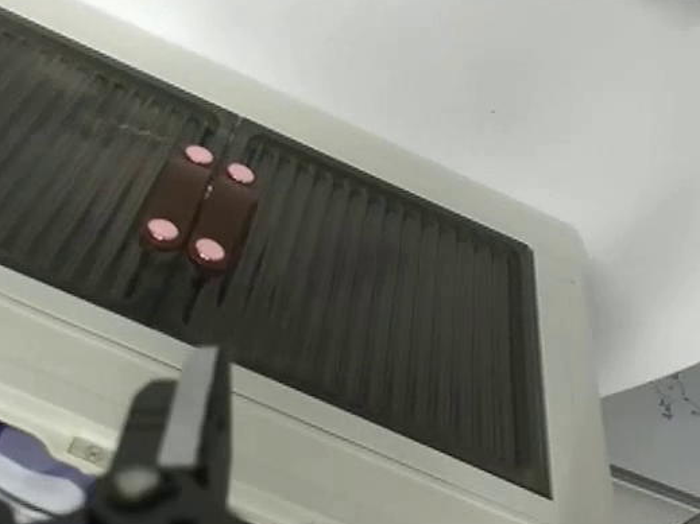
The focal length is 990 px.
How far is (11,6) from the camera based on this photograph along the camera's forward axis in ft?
1.887

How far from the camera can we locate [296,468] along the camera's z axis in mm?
397

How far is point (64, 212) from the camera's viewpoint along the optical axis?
1.505 feet

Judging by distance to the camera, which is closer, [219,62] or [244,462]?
[244,462]

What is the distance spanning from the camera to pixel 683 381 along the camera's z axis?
1195 mm

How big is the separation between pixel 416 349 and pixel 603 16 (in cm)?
23.1

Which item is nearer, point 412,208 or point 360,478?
point 360,478

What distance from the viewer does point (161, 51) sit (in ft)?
1.992

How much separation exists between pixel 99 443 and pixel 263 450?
6.5 centimetres

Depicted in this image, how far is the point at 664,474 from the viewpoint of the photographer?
105.2 centimetres

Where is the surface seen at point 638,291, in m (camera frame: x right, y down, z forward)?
(0.196, 0.020, 0.682)

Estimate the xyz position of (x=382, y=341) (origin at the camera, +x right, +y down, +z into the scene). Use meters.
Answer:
(0.016, 0.040, 0.492)

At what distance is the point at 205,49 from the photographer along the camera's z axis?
62.2 cm

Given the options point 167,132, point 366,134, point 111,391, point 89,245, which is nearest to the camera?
point 111,391

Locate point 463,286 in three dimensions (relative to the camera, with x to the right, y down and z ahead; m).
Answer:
(0.063, 0.014, 0.561)

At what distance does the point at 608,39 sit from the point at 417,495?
0.310 metres

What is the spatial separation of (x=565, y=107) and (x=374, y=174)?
125mm

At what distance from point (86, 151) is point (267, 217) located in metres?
0.100

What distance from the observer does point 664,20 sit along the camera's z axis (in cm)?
57.5

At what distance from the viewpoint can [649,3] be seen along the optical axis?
0.571 metres

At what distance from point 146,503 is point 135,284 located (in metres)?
0.339

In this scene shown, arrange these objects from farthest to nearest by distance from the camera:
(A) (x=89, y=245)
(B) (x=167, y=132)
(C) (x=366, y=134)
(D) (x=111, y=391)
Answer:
(C) (x=366, y=134), (B) (x=167, y=132), (A) (x=89, y=245), (D) (x=111, y=391)

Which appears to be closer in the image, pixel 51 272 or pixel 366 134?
pixel 51 272
